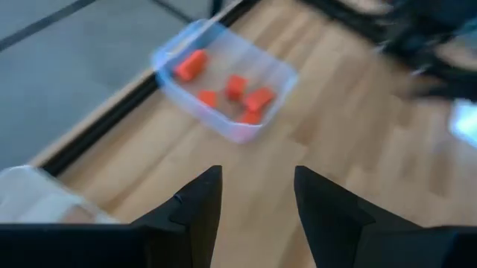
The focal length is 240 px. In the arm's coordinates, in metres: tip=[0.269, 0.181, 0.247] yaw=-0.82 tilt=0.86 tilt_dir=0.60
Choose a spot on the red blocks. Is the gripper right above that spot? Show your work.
Red blocks: at (237, 88)
Where the gripper would land: (217, 237)
Error right in the image ≈ 0.021 m
Error up in the image ≈ 0.234 m
Image right, in the arm's axes = (cos(yaw), sin(yaw)) = (cos(-0.82), sin(-0.82)) = (0.682, -0.731)
Image up, in the arm's axes = (-sin(yaw), cos(yaw)) = (0.731, 0.682)
Move = error right × image right + error up × image up = 0.021 × (0.682, -0.731) + 0.234 × (0.731, 0.682) = (0.185, 0.144) m
Target = tip + move = (0.269, 0.181) + (0.185, 0.144) = (0.454, 0.325) m
Length of the move = √(0.185² + 0.144²) = 0.234 m
Lined up (within 0.02 m)? 0.234 ≥ 0.02, so no
